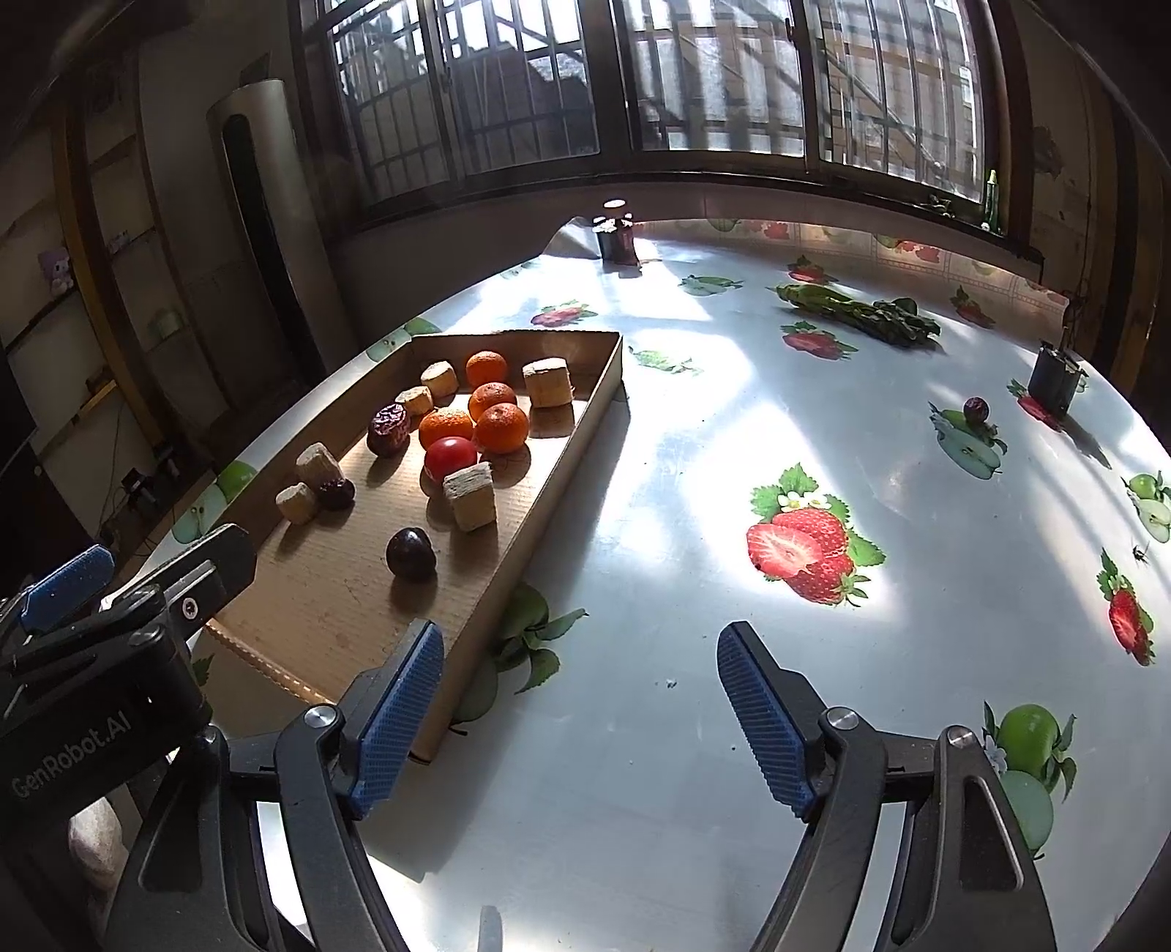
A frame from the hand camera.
**In terms of the image's left and right, which way does the orange @ 502,428 go to reach the cardboard box @ 323,613?**
Left.

**Is the orange @ 502,428 narrower than 1.4 cm or not?**
No.

**What should the robot do to move the red tomato @ 449,454 to where the orange @ 502,428 is? Give the distances along the camera's left/right, up/down and forward/back.**
2.8 cm to the right, 1.7 cm up, 1.7 cm forward.

**For moving the cardboard box @ 323,613 to the orange @ 502,428, state the direction in the image: up or down.**
Up.

